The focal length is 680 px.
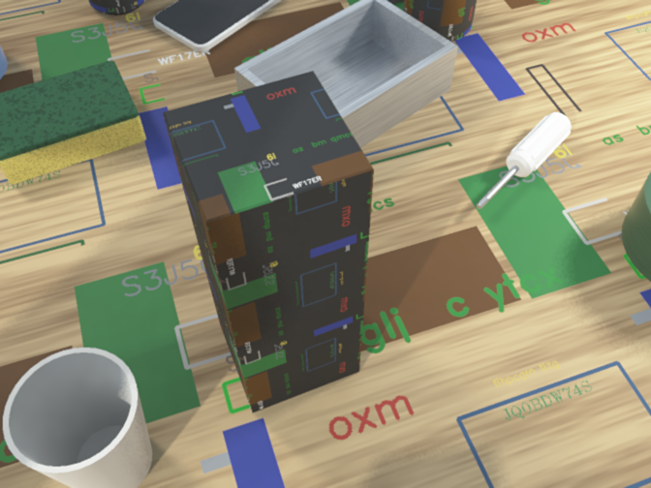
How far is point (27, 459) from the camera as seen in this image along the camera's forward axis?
1.101 feet

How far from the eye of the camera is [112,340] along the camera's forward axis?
1.538 ft

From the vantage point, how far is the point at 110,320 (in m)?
0.48

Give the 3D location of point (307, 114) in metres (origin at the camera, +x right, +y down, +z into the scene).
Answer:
(-0.008, -0.059, 0.311)

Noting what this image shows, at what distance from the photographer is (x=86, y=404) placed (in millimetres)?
405

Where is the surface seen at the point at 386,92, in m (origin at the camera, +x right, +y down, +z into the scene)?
(0.049, -0.122, 0.547)

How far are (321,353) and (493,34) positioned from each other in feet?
1.34

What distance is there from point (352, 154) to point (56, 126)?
34.0 cm

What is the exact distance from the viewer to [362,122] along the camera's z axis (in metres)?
0.55

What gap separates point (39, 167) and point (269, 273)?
317 mm

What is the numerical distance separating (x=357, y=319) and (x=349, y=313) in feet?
0.04

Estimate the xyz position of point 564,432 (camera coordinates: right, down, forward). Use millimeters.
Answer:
(150, 119, 428)

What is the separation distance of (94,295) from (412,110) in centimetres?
30.5

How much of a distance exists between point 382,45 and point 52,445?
1.477ft

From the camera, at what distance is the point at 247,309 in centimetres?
33.8

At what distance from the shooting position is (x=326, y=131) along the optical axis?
1.000ft

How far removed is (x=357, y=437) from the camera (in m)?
0.43

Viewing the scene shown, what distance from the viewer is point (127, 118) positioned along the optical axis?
0.55 meters
